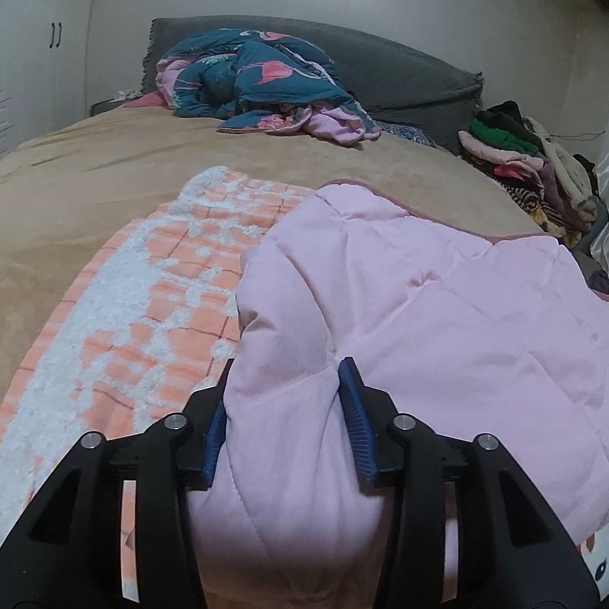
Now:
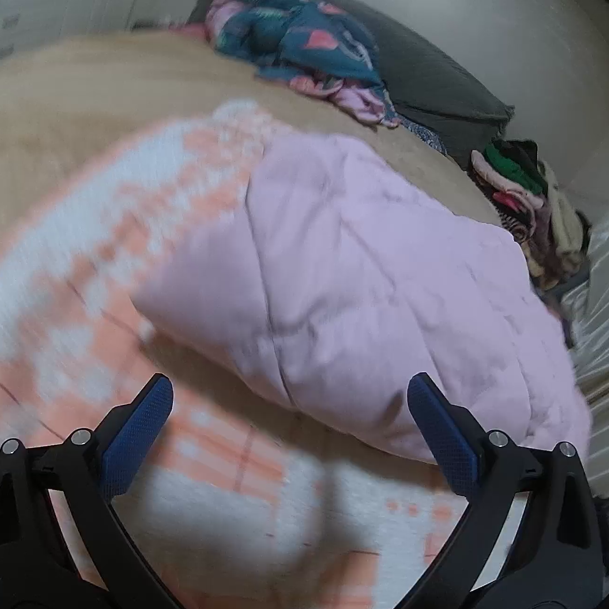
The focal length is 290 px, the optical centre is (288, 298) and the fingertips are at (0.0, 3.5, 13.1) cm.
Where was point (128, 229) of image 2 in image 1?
[107, 407]
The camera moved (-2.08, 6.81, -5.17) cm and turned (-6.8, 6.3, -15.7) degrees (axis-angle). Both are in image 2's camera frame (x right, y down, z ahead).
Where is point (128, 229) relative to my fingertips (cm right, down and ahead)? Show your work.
Same point in image 1: (107, 407)
Lens distortion: too large to triangulate
Depth ≈ 18.7 cm
Right of the camera ≈ -11.9 cm
Down from the camera ≈ -5.1 cm
Offset = (right, down, depth) − fingertips = (-11.9, -5.1, 18.7) − (0.0, 3.5, 13.1) = (-11.9, -8.6, 5.6) cm
Between the fingers? no
